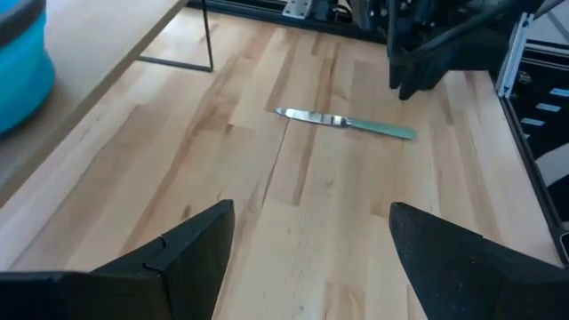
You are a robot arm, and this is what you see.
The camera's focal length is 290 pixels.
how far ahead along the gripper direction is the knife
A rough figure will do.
34 cm

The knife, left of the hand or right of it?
Right

